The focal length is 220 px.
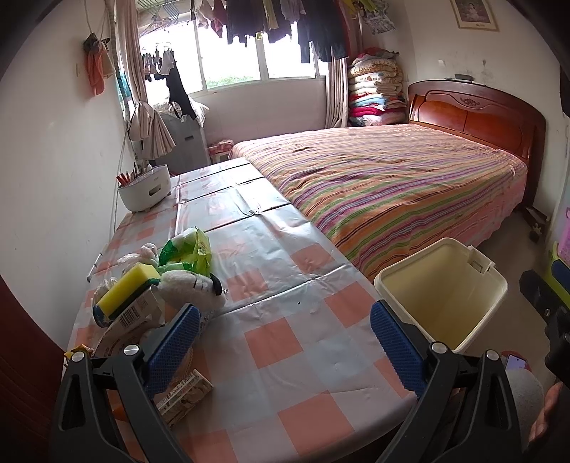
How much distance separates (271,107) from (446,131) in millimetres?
2095

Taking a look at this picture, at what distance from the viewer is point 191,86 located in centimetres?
195.4

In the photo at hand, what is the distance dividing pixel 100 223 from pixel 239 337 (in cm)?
96.6

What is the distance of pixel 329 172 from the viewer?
65.8 cm

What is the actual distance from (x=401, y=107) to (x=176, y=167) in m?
2.678

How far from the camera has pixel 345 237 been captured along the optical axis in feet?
1.386

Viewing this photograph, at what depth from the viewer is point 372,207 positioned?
45.8 centimetres

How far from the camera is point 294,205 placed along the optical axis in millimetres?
575

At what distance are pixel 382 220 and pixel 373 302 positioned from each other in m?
0.231

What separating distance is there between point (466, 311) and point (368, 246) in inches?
9.98

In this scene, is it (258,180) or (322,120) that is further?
(322,120)

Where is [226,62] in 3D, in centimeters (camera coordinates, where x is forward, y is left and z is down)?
(193.7, 71.8, -220.5)

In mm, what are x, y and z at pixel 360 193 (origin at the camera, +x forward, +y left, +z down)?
(524, -191, -123)

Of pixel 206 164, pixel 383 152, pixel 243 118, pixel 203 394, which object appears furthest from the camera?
pixel 243 118

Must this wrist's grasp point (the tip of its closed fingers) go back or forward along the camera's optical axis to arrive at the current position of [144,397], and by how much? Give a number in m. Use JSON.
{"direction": "back", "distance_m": 0.088}

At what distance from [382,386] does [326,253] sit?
0.754ft

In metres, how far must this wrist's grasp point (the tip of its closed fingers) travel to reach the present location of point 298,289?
0.179

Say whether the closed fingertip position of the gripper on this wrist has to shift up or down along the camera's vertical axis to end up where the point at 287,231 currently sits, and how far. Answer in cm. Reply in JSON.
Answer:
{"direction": "up", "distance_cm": 5.5}

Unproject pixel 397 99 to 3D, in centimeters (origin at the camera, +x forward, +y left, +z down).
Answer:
(198.6, -136.1, -173.0)

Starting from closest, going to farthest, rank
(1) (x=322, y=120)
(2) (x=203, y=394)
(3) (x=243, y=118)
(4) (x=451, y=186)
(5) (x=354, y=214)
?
1. (2) (x=203, y=394)
2. (5) (x=354, y=214)
3. (4) (x=451, y=186)
4. (3) (x=243, y=118)
5. (1) (x=322, y=120)

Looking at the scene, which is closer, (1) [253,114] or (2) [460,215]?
(2) [460,215]

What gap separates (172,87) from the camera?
1338 millimetres

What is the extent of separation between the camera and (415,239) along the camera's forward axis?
493 millimetres

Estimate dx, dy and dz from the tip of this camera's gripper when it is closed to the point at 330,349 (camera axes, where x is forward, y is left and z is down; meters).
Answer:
(0.092, -0.052, 0.087)

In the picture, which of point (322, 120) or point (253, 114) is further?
point (322, 120)

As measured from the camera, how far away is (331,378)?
0.635 feet

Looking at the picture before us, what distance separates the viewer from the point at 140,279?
22.4cm
